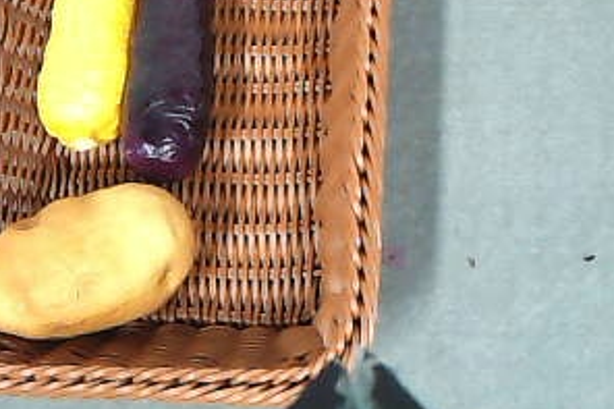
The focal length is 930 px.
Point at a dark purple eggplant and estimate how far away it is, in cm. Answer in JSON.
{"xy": [166, 17], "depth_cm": 42.5}
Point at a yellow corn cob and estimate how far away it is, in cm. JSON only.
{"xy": [90, 15], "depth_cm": 42.8}
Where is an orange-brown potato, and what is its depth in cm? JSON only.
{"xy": [84, 262], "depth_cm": 38.3}
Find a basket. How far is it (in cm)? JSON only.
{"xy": [359, 17], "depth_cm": 40.5}
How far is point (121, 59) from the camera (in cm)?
42.6
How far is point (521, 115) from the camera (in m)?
0.447
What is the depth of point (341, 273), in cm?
38.3
